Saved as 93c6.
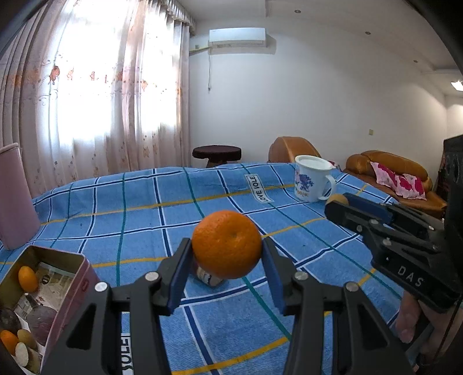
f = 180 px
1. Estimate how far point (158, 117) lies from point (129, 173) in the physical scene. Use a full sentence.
The vector from point (129, 173) to point (158, 117) has a length of 162.5cm.
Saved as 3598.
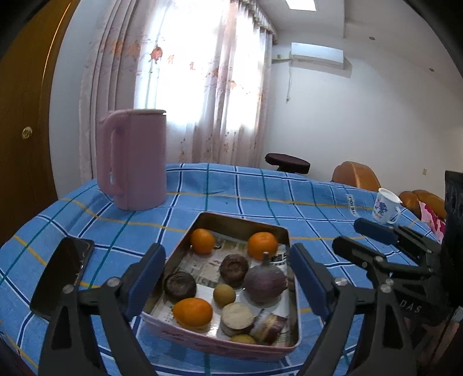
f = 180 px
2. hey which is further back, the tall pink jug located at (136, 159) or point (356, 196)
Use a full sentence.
Of the two, the tall pink jug located at (136, 159) and point (356, 196), the farther is point (356, 196).
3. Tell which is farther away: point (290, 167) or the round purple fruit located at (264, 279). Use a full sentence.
Between point (290, 167) and the round purple fruit located at (264, 279), the more distant from the lens is point (290, 167).
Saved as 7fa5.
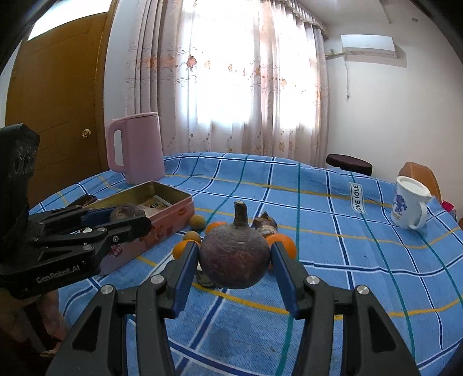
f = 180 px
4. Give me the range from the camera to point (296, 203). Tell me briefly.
Point (296, 203) has a depth from the camera of 37.0cm.
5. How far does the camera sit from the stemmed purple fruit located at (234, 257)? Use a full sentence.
The depth at the stemmed purple fruit located at (234, 257) is 10.2cm.
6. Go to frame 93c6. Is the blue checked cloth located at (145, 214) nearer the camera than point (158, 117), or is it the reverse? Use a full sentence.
Of the blue checked cloth located at (145, 214) and point (158, 117), the lower depth value goes to the blue checked cloth located at (145, 214).
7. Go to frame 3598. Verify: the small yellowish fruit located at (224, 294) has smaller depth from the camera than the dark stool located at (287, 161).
yes
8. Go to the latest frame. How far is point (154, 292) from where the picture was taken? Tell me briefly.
Looking through the camera, point (154, 292) is about 6.7cm away.
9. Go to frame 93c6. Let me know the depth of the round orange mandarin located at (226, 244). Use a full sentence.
The round orange mandarin located at (226, 244) is at a depth of 9.8cm.
